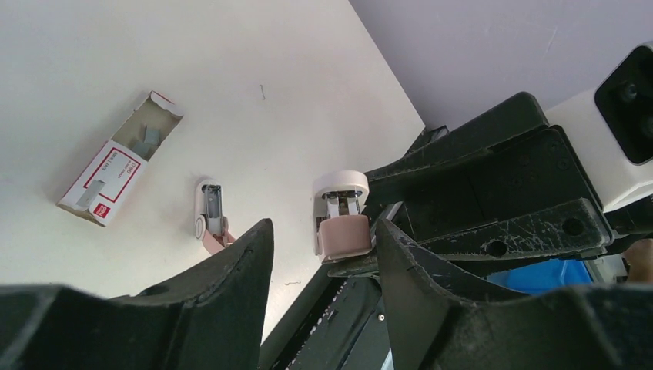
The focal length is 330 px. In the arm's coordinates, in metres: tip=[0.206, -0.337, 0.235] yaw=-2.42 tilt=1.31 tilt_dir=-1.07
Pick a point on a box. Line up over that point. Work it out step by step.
Box: at (94, 198)
Where the gripper would land: (324, 226)
Error right in the image ≈ -0.078 m
Error up in the image ≈ 0.051 m
Image right, in the arm's axes = (cos(yaw), sin(yaw)) = (cos(-2.42), sin(-2.42)) = (-0.751, -0.661)
Image up, in the arm's axes = (-sin(yaw), cos(yaw)) = (0.661, -0.751)
Move = error right · image right + error up · image up = -0.078 · (-0.751, -0.661) + 0.051 · (0.661, -0.751) = (0.092, 0.013) m
Goal = tip + move = (0.206, -0.337) + (0.092, 0.013) = (0.298, -0.324) m
Length of the move = √(0.092² + 0.013²) = 0.093 m
Lined up to begin with (within 0.02 m)? 0.093 ≥ 0.02, so no
